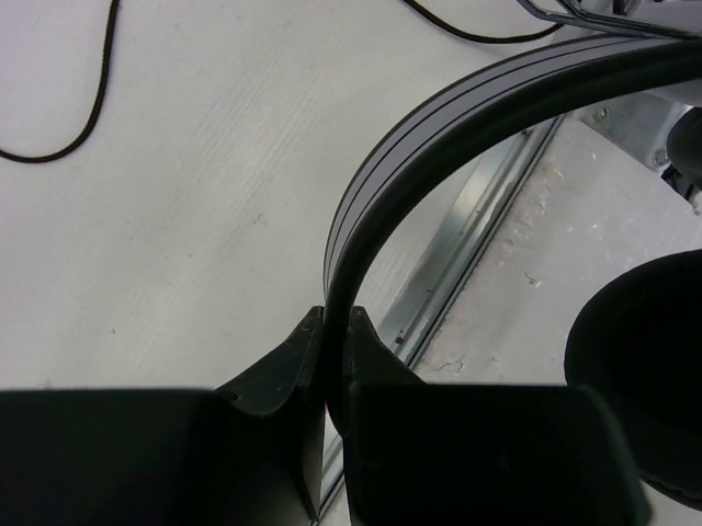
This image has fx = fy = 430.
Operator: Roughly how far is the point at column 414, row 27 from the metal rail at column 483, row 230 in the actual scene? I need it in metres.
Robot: 0.157
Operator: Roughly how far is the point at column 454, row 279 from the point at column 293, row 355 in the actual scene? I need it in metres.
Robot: 0.245
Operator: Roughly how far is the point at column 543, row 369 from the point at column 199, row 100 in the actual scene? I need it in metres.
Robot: 0.326
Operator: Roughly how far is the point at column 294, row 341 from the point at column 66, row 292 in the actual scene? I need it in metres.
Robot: 0.259
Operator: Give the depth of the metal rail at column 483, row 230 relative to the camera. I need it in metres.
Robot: 0.326
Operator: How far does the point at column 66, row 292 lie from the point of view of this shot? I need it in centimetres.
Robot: 29.3
